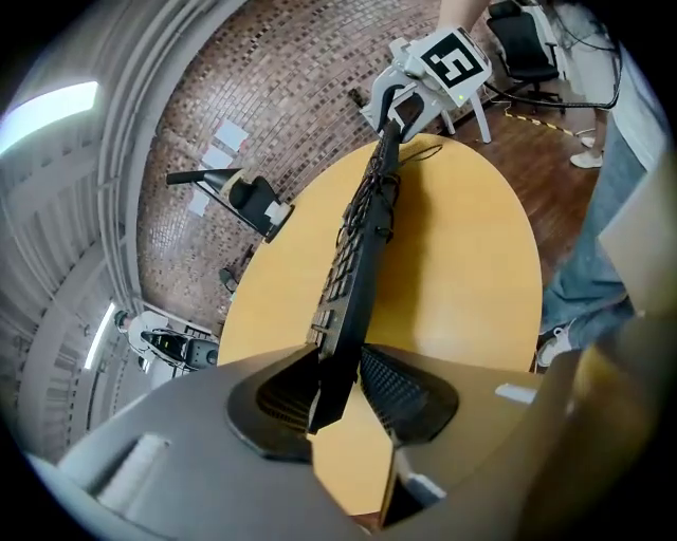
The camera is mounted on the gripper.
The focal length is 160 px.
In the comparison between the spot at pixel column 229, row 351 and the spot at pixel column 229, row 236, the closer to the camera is the spot at pixel column 229, row 351.
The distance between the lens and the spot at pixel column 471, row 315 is 10 centimetres.
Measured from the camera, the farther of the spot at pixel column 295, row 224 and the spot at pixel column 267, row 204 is the spot at pixel column 267, row 204.
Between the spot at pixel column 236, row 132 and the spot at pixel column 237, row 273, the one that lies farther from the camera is the spot at pixel column 237, row 273.
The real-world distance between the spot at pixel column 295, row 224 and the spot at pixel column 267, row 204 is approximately 92 centimetres.
